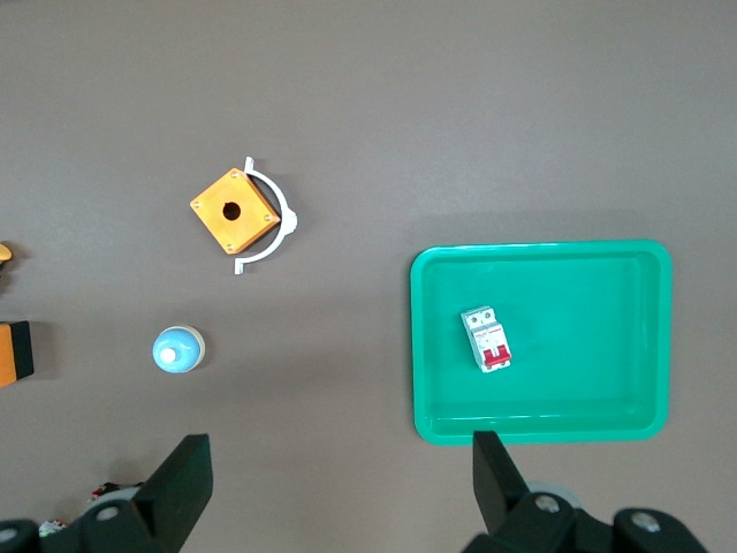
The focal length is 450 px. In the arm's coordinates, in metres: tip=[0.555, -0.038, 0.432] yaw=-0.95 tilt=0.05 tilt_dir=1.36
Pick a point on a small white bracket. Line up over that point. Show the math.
Small white bracket: at (288, 225)
Where the gripper would land: (372, 298)
Offset right in the image ≈ -0.106 m
Offset up in the image ≈ 0.098 m
Image right, in the arm's axes = (cos(yaw), sin(yaw)) = (cos(-0.95), sin(-0.95)) = (0.582, -0.813)
Image up, in the arm's axes = (-sin(yaw), cos(yaw)) = (0.813, 0.582)
Move = offset right · image right + offset up · image up = -0.106 · (0.582, -0.813) + 0.098 · (0.813, 0.582) = (0.018, 0.143) m
Target = tip + move = (0.555, -0.038) + (0.018, 0.143) = (0.573, 0.105) m
Distance to move = √(0.018² + 0.143²) = 0.144 m
Lined up before moving (within 0.02 m)? 0.144 ≥ 0.02, so no
